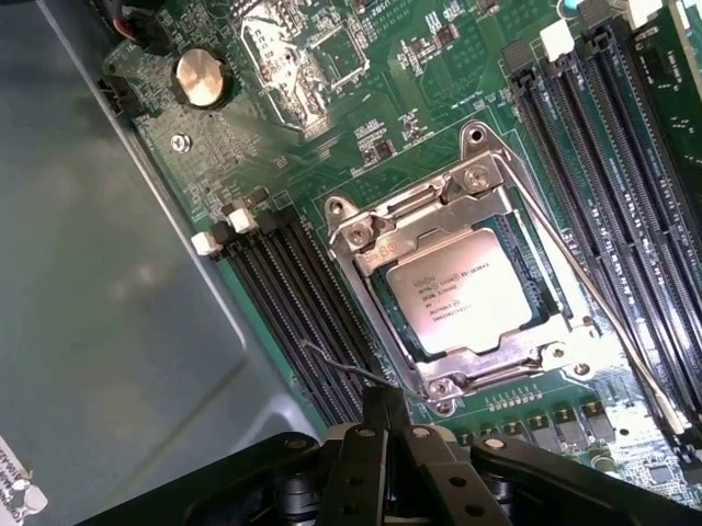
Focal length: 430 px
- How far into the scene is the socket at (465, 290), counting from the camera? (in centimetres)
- 15.5 centimetres, roughly.
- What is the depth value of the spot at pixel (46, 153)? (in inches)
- The spot at pixel (46, 153) sits about 5.6 inches away.
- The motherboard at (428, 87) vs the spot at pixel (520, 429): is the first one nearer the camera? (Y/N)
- Y
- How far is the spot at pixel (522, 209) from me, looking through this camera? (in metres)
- That's 0.145 metres.
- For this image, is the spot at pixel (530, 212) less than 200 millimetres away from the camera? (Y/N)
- Y
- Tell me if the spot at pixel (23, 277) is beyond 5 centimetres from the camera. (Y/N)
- Y
